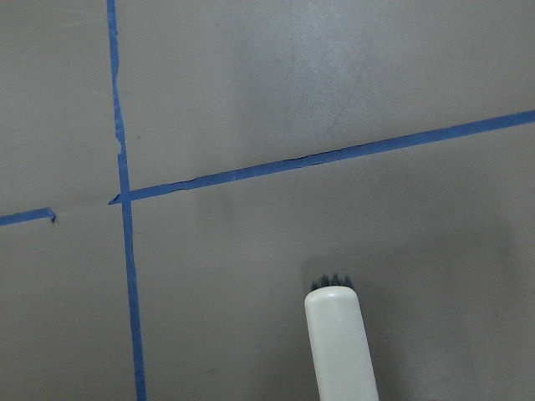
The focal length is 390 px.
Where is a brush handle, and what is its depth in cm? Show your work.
Location: (338, 342)
Endpoints: (312, 351), (366, 341)
Size in the image = √((366 - 312)² + (351 - 341)²) = 55 px
Actual size ≈ 3.9 cm
Distance from the camera = focal length × actual size / size in the image = 390 × 3.9 / 55 = 27.7 cm
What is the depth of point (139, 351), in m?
0.362
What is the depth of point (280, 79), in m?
0.366
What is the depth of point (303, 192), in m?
0.348
